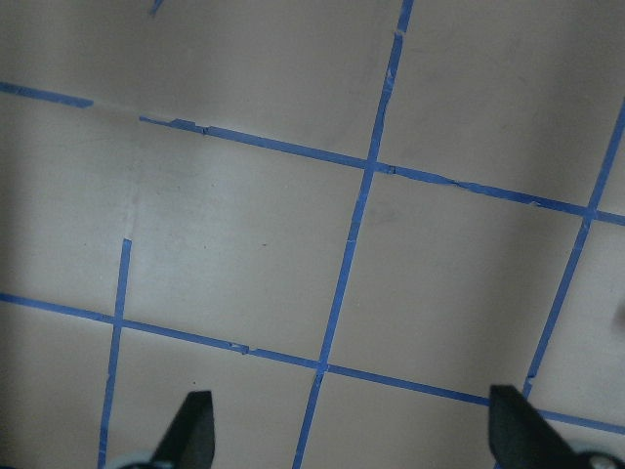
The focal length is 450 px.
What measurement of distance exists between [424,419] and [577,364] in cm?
18.7

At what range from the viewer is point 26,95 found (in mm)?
485

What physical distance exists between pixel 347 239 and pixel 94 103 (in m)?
0.308

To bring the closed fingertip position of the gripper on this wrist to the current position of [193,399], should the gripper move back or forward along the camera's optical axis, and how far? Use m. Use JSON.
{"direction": "back", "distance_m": 0.021}

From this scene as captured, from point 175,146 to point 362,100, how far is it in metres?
0.205

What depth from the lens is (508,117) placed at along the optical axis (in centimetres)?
46.6

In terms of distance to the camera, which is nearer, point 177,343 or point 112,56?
point 112,56

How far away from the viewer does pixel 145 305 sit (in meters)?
0.531

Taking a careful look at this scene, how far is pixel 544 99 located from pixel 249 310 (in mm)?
388

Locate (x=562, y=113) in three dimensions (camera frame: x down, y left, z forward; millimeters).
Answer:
(-123, -252, 462)

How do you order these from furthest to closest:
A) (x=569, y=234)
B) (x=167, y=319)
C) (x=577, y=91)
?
(x=167, y=319) > (x=569, y=234) > (x=577, y=91)

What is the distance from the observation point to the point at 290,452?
564 millimetres

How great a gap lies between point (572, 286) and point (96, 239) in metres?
0.536

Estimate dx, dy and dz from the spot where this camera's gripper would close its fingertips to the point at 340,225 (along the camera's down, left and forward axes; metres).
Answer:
(-0.068, -0.017, 0.339)

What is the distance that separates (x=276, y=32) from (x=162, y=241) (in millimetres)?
256

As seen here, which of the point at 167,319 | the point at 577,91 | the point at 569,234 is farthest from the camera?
the point at 167,319

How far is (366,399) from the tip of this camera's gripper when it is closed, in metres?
0.411

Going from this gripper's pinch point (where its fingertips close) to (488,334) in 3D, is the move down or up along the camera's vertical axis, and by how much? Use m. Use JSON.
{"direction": "down", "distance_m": 0.056}

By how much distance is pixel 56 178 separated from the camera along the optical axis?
0.503 metres

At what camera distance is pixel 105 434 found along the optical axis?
0.572 m

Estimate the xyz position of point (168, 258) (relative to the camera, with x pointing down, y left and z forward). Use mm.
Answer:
(27, 166, 517)

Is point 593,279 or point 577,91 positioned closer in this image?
point 577,91

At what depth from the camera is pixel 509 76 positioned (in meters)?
0.457

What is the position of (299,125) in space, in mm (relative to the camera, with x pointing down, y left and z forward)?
(-115, 16, 478)

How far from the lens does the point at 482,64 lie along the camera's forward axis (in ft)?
1.496

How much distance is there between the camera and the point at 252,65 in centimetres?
46.7

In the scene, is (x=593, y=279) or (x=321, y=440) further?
(x=321, y=440)
